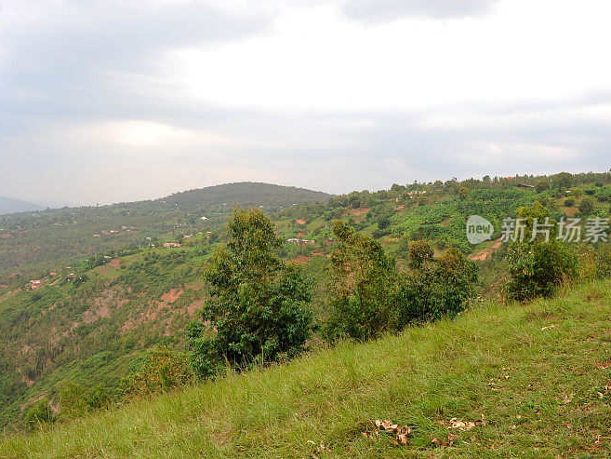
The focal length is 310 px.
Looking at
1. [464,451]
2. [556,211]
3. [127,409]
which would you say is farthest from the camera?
[556,211]

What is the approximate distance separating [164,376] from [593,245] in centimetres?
6557

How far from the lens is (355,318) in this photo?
1374 centimetres

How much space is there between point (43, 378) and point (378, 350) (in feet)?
292

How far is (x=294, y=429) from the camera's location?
3.36m

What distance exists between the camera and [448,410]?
3264mm

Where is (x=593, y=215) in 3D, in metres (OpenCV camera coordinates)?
(59.44, -2.72, 65.51)

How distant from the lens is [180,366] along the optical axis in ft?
75.1

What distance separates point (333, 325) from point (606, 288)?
9.41 meters

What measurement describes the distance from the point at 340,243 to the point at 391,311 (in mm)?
3830

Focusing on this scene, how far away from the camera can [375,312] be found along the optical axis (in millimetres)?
13750

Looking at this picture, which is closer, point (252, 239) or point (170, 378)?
point (252, 239)

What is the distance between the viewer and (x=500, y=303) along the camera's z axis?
10130 mm

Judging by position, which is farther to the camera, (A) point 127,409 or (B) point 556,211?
(B) point 556,211

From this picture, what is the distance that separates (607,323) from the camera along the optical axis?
5.13 m

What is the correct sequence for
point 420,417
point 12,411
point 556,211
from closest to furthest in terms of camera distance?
point 420,417 < point 12,411 < point 556,211

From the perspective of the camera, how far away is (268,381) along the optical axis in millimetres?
4848

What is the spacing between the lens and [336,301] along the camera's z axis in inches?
557

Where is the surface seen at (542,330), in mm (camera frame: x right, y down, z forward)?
(3905, 1685, 5214)

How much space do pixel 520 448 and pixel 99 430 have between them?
5.22m

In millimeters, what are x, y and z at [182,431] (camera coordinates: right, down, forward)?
(-1497, 2462, 3761)

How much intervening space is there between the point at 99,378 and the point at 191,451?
61142 mm

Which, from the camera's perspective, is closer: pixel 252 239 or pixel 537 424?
pixel 537 424
